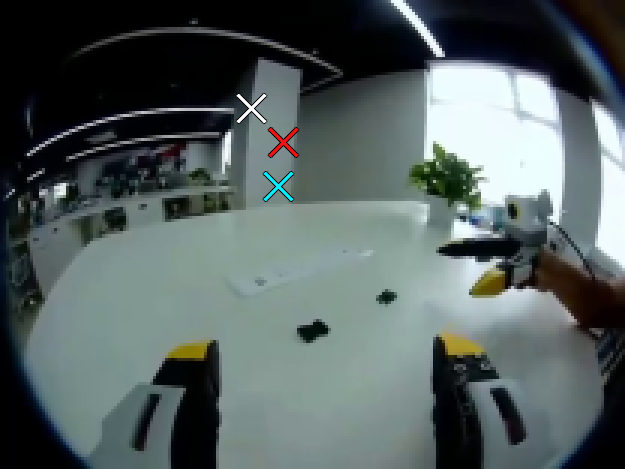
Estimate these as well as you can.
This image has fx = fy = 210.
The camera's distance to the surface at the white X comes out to 1.94 meters.
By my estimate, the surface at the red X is 2.38 meters from the camera.
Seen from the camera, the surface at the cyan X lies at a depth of 2.56 meters.
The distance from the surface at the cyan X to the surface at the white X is 1.08 meters.
